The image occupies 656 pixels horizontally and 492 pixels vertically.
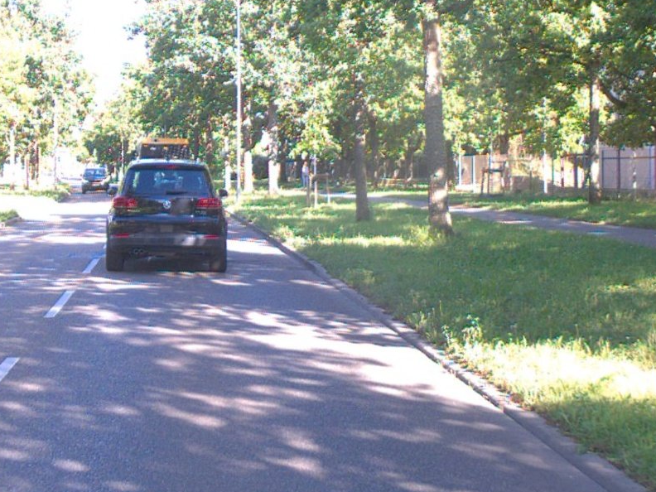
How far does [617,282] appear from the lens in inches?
642

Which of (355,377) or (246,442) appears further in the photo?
(355,377)

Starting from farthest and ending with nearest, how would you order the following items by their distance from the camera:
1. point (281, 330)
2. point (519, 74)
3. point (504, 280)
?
1. point (519, 74)
2. point (504, 280)
3. point (281, 330)

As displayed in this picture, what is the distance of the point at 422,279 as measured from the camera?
16219 mm

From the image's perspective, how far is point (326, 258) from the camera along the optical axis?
840 inches

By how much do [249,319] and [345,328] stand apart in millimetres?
1129

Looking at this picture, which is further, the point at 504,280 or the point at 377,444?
the point at 504,280

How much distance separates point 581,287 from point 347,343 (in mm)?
4141

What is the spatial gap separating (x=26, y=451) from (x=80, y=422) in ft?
2.85

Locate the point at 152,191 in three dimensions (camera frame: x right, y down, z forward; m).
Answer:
(-2.51, -0.74, 19.05)

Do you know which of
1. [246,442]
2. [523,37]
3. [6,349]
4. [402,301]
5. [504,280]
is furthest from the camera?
[523,37]

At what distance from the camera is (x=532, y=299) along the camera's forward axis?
47.8ft

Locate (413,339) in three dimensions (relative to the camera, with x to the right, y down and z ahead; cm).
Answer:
(78, 82, 1254)

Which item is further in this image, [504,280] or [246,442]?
[504,280]

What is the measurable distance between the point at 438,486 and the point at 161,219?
41.9 feet

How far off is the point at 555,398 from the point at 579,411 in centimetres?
55

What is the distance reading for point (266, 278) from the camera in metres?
19.1

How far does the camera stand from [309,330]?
13.1 m

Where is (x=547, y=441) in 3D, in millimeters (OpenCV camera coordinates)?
(1262, 1070, 7915)

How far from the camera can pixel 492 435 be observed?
799cm

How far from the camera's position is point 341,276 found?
19.1 m

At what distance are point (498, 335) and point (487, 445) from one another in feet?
12.6

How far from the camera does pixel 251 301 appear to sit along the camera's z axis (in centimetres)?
1565
